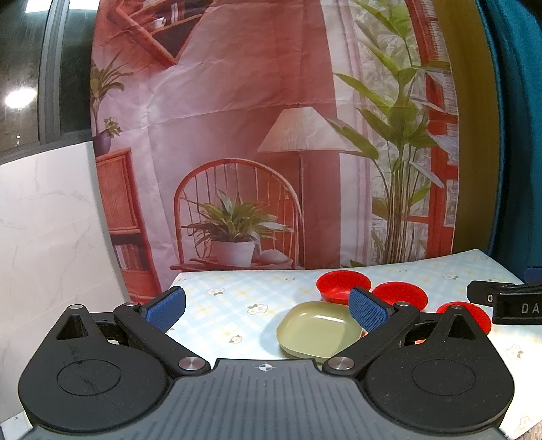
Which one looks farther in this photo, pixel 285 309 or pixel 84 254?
pixel 84 254

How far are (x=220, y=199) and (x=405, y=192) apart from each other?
55.0cm

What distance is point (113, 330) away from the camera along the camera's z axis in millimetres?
83

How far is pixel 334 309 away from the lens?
47.1 cm

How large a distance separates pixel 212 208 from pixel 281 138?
29.2 cm

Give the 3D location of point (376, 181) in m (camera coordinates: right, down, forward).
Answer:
(0.310, -0.135, 0.660)

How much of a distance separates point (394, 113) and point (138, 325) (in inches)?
29.05

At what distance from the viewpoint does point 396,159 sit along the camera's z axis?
2.061 ft

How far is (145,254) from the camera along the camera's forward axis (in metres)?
0.86

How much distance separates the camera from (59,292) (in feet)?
2.55

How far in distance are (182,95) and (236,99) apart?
173 mm

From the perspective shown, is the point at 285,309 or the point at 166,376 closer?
the point at 166,376

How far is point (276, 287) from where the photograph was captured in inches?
24.35

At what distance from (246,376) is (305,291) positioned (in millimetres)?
554

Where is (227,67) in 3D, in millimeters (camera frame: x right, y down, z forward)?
(-110, -463, 616)

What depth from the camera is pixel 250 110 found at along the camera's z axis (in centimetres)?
64.9

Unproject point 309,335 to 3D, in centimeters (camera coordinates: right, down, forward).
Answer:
(8.0, 19.7, 43.6)

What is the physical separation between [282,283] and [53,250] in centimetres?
91.2

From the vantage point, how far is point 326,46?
554mm

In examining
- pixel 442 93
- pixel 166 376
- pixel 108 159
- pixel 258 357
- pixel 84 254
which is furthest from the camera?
pixel 84 254

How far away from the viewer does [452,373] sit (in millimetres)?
45

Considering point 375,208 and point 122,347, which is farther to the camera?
point 375,208

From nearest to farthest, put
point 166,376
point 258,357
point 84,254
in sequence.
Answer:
point 166,376
point 258,357
point 84,254
